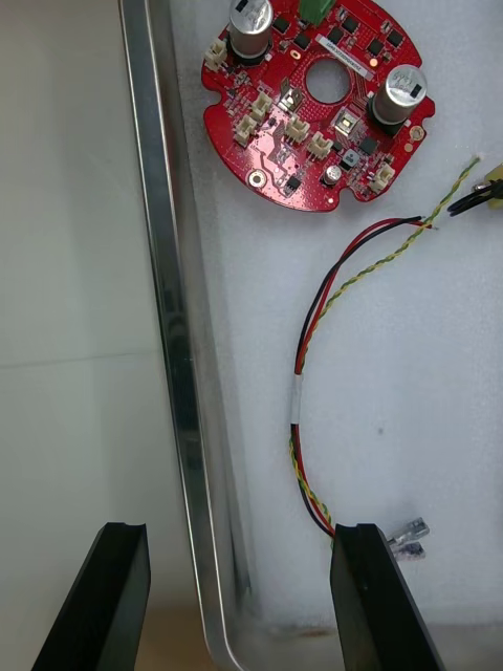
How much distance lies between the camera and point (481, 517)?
0.200 meters

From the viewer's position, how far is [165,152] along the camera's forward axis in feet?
0.508

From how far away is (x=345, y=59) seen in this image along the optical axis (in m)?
0.165

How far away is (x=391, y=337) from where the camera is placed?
0.615ft

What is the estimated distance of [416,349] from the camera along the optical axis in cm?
18.8

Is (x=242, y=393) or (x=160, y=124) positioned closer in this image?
(x=160, y=124)

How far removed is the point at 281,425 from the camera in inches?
7.71

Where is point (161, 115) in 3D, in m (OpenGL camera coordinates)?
(-0.030, 0.082, -0.153)

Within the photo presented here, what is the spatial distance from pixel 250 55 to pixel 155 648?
0.297 m

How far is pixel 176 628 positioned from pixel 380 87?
0.917 ft

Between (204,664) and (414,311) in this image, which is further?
(204,664)

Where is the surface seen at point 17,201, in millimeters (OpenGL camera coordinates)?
(-105, 62, -191)

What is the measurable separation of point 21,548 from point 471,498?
0.236 metres

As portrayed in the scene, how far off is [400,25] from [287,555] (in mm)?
244

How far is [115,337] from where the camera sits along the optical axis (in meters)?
0.199

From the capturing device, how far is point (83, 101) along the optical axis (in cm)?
18.2

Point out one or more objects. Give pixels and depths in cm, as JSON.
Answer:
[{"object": "board", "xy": [315, 95], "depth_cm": 16.7}]
